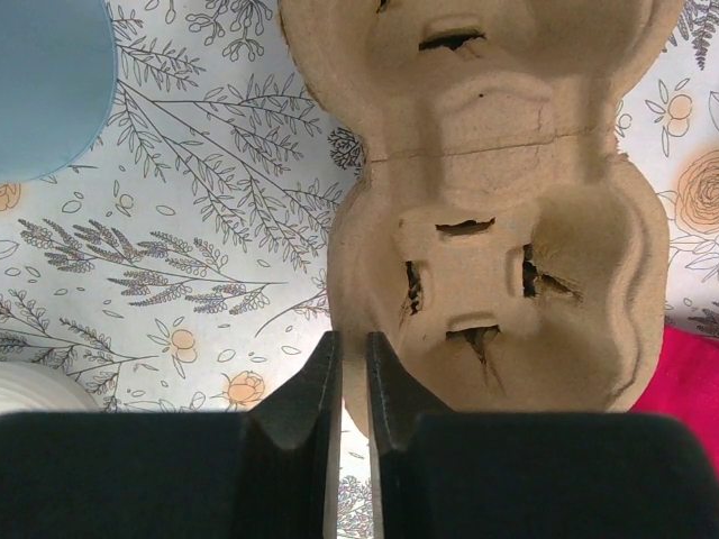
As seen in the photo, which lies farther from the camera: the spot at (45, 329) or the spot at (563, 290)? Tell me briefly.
The spot at (45, 329).
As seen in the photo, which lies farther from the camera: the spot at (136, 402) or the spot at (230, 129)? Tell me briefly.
The spot at (136, 402).
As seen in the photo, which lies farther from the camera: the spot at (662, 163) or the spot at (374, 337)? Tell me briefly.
The spot at (662, 163).
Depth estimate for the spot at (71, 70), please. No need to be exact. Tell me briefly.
6 inches from the camera.
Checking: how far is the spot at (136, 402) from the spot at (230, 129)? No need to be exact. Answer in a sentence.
It's about 6 inches.
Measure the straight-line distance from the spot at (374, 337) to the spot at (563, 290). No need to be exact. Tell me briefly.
About 3 inches.
